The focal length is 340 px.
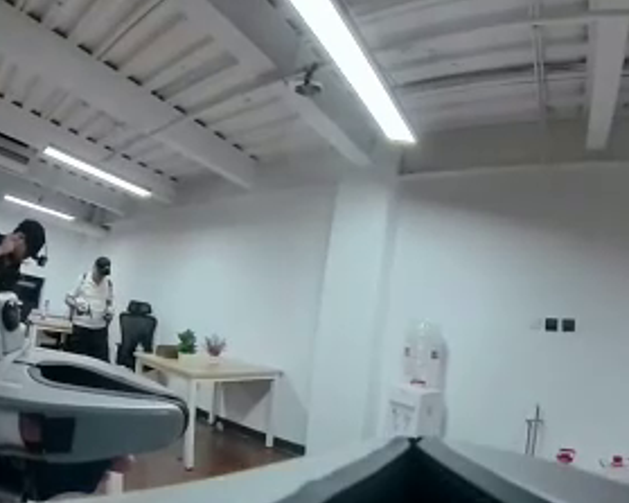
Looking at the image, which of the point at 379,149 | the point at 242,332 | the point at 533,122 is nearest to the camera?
the point at 533,122

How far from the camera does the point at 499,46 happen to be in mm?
1600

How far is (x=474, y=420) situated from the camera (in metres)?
1.920

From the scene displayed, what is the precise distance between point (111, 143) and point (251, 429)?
3.412m

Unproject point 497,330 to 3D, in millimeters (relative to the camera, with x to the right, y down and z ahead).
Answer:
(1187, 522, 1990)

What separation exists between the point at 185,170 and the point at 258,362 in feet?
8.407

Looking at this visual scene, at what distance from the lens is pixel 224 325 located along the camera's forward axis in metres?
3.537

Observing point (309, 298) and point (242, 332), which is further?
point (242, 332)

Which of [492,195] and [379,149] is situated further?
[379,149]

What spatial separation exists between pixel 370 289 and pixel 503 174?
51.03 inches

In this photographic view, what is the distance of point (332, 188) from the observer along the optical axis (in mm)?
3100

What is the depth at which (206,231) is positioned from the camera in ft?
13.520

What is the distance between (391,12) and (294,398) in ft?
9.331

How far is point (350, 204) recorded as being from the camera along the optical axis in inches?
106.80

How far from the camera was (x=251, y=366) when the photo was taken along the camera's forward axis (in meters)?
3.037

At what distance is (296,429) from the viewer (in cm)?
273.8

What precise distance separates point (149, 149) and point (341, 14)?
3.359 meters

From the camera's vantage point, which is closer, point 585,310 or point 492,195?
point 585,310

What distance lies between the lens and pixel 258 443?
2857mm

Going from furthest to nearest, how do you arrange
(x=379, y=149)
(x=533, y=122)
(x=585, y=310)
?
(x=379, y=149)
(x=533, y=122)
(x=585, y=310)

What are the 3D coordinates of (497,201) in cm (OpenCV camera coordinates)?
(127.7, -37.9, 219.0)

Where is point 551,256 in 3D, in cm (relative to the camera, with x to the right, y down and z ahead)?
(153.4, 0.8, 188.4)

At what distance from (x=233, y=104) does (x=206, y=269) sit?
185.7cm
